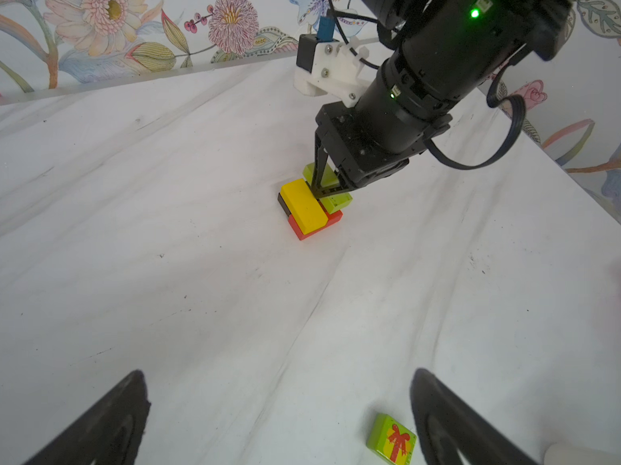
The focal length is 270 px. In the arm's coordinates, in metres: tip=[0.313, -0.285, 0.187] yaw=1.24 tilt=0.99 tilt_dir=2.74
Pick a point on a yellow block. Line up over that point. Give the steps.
Yellow block: at (303, 206)
Where the gripper would land: (254, 394)
Error right in the picture ~ 0.046 m
Error up in the picture ~ 0.176 m
Picture right, in the arm's axes = (cos(yaw), sin(yaw)) = (cos(1.24), sin(1.24)) = (0.325, 0.946)
Picture up, in the arm's axes = (-sin(yaw), cos(yaw)) = (-0.946, 0.325)
Move = error right * picture right + error up * picture up = 0.046 * (0.325, 0.946) + 0.176 * (-0.946, 0.325) = (-0.152, 0.101) m
Goal = tip + move = (0.313, -0.285) + (-0.152, 0.101) = (0.161, -0.184) m
Length of the move = sqrt((-0.152)**2 + 0.101**2) = 0.182 m
Lined up before the move (within 0.02 m)? 0.182 >= 0.02, so no
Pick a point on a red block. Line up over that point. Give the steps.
Red block: at (334, 217)
Where the gripper would land: (254, 394)
Error right in the picture ~ 0.089 m
Error up in the picture ~ 0.174 m
Picture right, in the arm's axes = (cos(yaw), sin(yaw)) = (cos(1.24), sin(1.24)) = (0.325, 0.946)
Picture up, in the arm's axes = (-sin(yaw), cos(yaw)) = (-0.946, 0.325)
Move = error right * picture right + error up * picture up = 0.089 * (0.325, 0.946) + 0.174 * (-0.946, 0.325) = (-0.136, 0.141) m
Goal = tip + move = (0.313, -0.285) + (-0.136, 0.141) = (0.177, -0.144) m
Length of the move = sqrt((-0.136)**2 + 0.141**2) = 0.196 m
Lined up before the move (within 0.02 m)? 0.196 >= 0.02, so no
